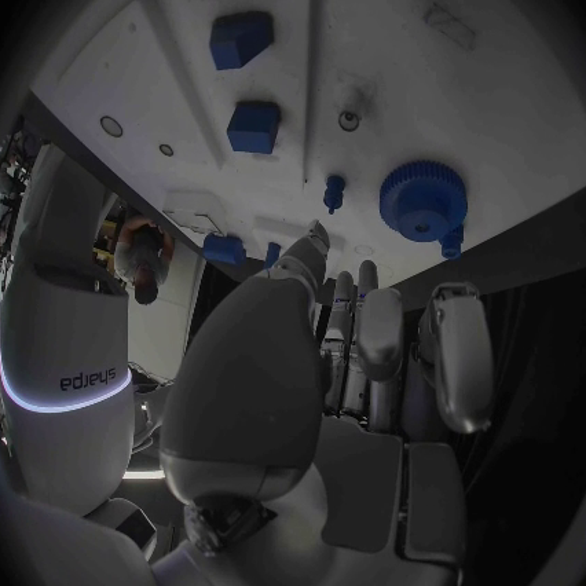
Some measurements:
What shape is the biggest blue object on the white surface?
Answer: Round, with a toothed edge
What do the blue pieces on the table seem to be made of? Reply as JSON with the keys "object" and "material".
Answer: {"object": "blue pieces", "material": "plastic"}
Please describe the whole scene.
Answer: A grey robotic hand reaches toward a white surface with several blue parts on it, including blocks and a toothed wheel. A pale robot arm with a glowing ring and the word "sharpa" is on the left. A person can be seen in the background, and the view is round with dark corners.
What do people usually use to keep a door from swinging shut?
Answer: A doorstop
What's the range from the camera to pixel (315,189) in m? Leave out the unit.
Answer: 0.14
